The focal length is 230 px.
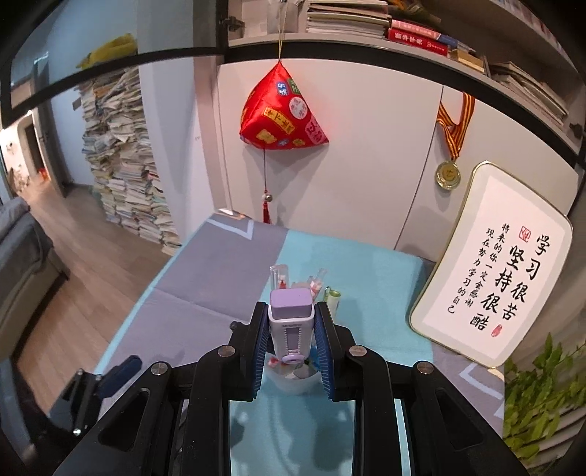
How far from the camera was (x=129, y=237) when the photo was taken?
1154 millimetres

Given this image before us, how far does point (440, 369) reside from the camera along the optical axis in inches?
8.68

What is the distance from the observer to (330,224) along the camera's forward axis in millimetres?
635

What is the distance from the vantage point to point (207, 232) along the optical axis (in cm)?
40.4

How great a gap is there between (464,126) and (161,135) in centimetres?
78.2

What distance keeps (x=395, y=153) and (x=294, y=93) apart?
253 millimetres

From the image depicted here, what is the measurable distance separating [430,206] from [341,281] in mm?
348

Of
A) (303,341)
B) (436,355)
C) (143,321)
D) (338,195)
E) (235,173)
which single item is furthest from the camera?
(235,173)

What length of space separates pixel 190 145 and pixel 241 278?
1.404 feet

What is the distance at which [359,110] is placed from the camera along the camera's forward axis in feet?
1.31

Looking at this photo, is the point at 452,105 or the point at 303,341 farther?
the point at 452,105

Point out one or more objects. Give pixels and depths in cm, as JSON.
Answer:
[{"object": "lilac slide eraser", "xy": [291, 322], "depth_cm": 10.7}]

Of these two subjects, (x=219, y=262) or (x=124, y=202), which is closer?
(x=219, y=262)

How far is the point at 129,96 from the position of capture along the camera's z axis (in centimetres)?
52.9

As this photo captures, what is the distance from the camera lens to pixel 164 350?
9.45 inches

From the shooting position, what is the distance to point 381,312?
292 millimetres

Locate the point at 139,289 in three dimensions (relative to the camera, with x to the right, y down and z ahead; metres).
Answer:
(-0.738, 0.194, 0.906)

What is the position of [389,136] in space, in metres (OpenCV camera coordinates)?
(0.214, -0.247, 0.412)
